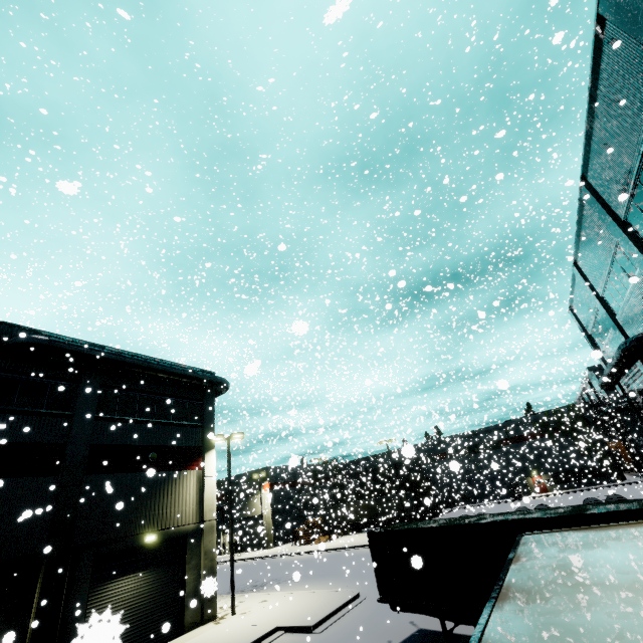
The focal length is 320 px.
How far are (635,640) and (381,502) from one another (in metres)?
51.2

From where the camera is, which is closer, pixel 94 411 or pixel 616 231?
pixel 616 231

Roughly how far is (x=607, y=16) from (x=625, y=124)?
3.15 m

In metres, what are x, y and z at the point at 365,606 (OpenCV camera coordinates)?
(2.25, 14.66, 16.55)

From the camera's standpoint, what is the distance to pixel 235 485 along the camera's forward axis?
54219 mm

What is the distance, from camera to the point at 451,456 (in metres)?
57.2

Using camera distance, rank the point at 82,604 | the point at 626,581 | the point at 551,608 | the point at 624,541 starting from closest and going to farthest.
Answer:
the point at 551,608, the point at 626,581, the point at 624,541, the point at 82,604

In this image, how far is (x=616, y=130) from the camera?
1058cm

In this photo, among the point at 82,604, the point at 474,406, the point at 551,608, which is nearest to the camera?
the point at 551,608

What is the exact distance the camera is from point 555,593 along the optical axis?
9.45ft

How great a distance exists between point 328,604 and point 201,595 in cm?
726

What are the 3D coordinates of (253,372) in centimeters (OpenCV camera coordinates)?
(-64, 48, 305)

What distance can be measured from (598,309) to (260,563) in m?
41.2

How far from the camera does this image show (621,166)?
1123cm

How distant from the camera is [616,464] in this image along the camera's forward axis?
151 feet

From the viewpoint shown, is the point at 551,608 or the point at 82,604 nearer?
the point at 551,608

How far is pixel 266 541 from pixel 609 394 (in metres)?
55.4

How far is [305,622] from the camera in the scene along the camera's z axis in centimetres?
1509

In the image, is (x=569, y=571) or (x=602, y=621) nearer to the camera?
(x=602, y=621)

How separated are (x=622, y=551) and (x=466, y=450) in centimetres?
5929

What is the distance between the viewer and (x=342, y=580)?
22.5 m

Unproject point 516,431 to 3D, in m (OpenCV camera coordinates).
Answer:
(32.20, 18.13, 52.97)

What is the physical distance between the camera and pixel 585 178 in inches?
546
